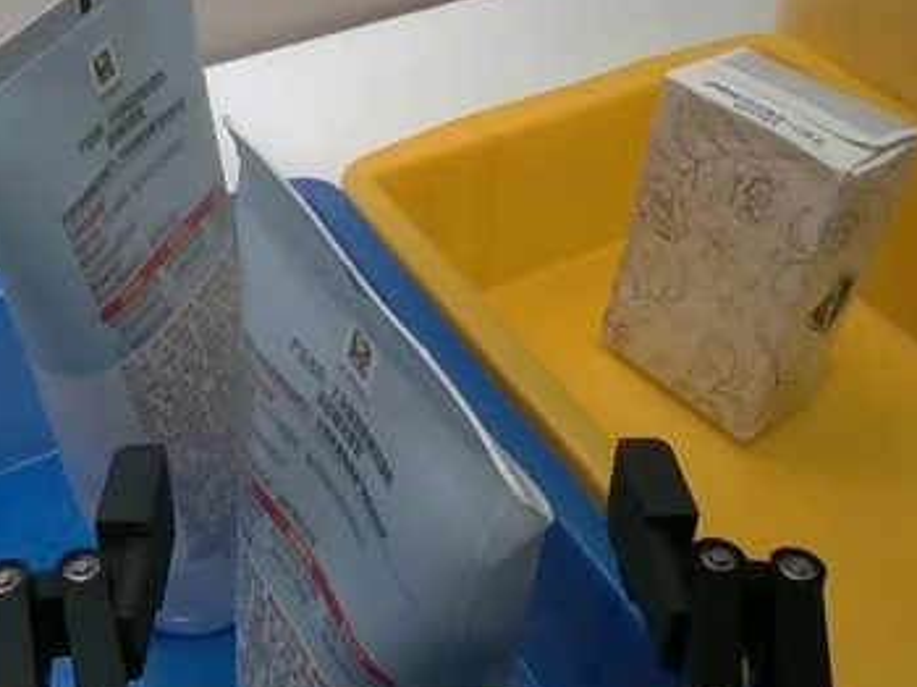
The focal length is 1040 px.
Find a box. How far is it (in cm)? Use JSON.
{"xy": [771, 176], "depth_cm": 26.0}
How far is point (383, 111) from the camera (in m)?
0.460
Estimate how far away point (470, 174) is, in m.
0.325
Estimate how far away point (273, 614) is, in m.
0.164
